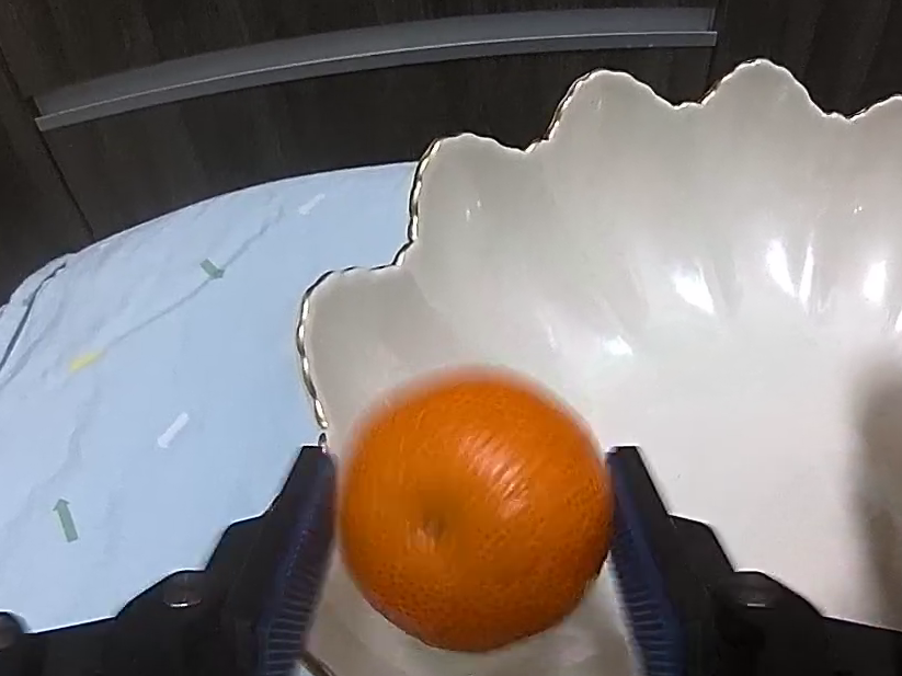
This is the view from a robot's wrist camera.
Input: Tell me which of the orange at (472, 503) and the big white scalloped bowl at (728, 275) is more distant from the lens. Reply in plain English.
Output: From the camera's viewpoint, the farther of the orange at (472, 503) and the big white scalloped bowl at (728, 275) is the big white scalloped bowl.
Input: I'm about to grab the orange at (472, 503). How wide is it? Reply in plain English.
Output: Edge to edge, the orange at (472, 503) spans 4.2 cm.
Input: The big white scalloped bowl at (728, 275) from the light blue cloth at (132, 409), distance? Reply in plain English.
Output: As the crow flies, the big white scalloped bowl at (728, 275) to the light blue cloth at (132, 409) is 21.4 cm.
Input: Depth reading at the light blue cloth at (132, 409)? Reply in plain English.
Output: Seen from the camera, the light blue cloth at (132, 409) lies at a depth of 21.1 cm.
